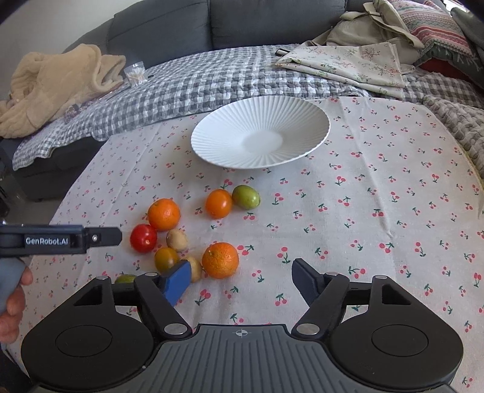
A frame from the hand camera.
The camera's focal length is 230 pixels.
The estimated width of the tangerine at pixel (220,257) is 36 mm.
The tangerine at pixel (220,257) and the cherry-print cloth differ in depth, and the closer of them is the tangerine.
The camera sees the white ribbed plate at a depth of 370 mm.
